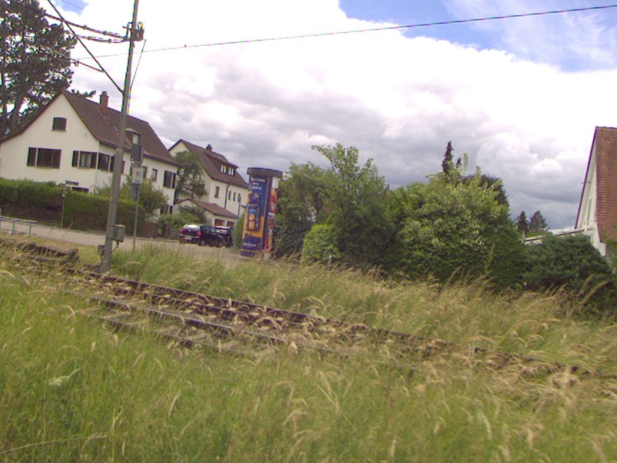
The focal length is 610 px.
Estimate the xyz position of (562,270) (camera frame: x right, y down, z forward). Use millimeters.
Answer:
(7690, 1164, 19127)

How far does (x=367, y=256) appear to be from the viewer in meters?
22.4

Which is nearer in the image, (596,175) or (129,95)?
(129,95)

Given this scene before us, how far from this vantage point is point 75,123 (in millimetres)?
47018

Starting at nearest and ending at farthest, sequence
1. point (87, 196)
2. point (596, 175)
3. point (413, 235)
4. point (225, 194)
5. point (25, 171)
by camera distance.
1. point (413, 235)
2. point (596, 175)
3. point (87, 196)
4. point (25, 171)
5. point (225, 194)

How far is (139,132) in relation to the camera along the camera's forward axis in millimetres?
55307

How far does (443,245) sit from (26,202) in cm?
2933

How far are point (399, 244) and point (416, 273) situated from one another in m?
1.24

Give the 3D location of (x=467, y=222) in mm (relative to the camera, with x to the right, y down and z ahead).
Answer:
(5356, -301, 21134)

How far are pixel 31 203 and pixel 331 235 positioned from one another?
24498mm

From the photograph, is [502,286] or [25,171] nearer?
[502,286]

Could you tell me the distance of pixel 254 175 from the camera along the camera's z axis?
27.3 m

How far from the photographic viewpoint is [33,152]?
4802 centimetres

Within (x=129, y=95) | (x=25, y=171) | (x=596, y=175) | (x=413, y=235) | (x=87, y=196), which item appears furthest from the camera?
(x=25, y=171)

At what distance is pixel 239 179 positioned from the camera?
73.6 m

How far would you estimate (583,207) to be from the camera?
33.8 meters

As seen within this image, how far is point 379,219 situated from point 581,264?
21.7 feet

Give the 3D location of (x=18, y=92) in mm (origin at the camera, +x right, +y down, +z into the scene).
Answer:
(-32857, -15132, 67583)

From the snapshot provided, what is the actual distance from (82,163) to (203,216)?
1263 centimetres

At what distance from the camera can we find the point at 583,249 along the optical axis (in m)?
19.3

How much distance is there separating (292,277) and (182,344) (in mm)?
9847

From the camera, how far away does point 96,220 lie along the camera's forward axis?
128 ft

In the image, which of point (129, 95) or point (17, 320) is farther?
point (129, 95)
